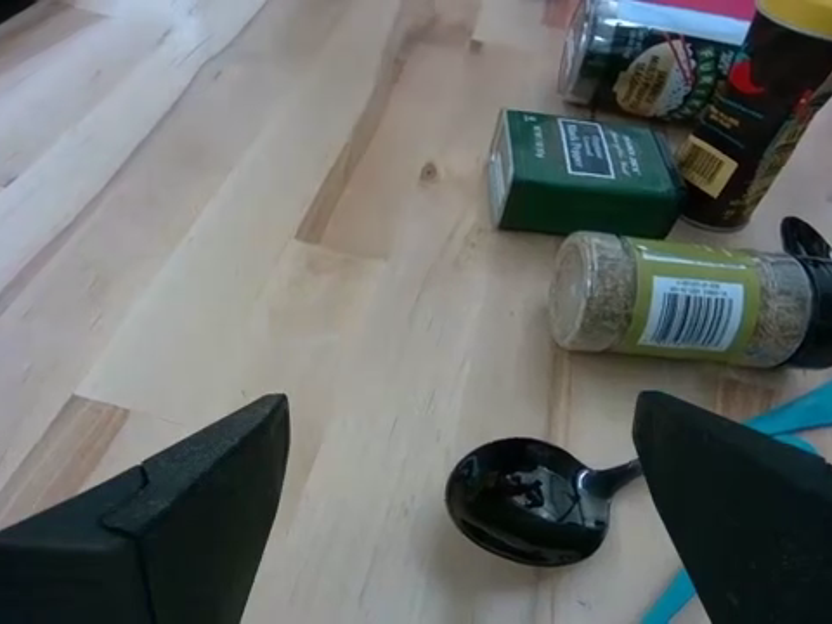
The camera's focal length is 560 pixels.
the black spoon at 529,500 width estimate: 3.8 cm
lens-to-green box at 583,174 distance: 24.6 cm
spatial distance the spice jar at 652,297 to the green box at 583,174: 7.7 cm
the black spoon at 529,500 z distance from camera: 16.0 cm
